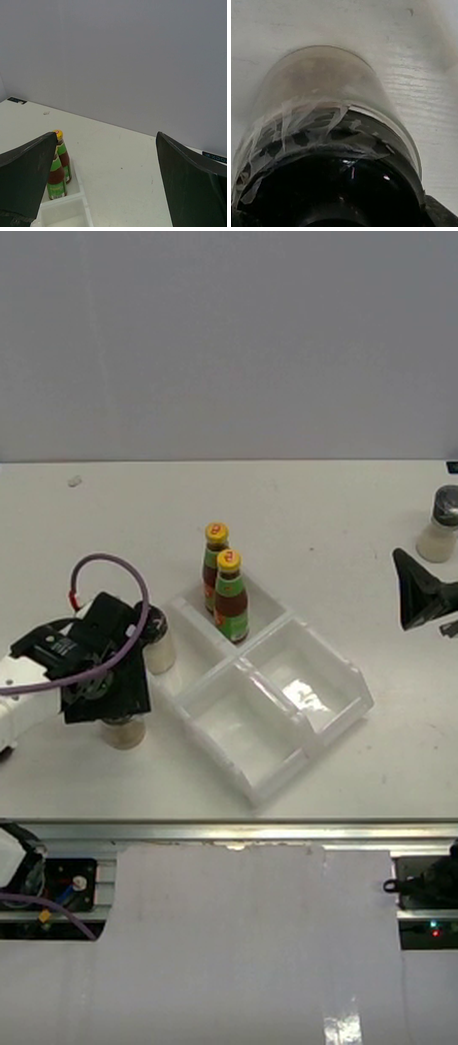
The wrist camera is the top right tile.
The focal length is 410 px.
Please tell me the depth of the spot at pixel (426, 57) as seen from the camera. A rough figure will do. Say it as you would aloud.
Twenty-one centimetres.
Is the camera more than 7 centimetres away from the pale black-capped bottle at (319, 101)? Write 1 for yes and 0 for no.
1
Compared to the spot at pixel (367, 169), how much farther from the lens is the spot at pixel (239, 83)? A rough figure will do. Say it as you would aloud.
Ten centimetres.
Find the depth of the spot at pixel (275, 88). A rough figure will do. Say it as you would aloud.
Seventeen centimetres.
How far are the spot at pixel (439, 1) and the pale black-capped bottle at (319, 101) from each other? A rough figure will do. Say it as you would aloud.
Five centimetres.
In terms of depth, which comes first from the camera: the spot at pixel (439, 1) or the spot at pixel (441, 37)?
The spot at pixel (439, 1).
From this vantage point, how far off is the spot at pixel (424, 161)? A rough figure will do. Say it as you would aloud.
Twenty-three centimetres.
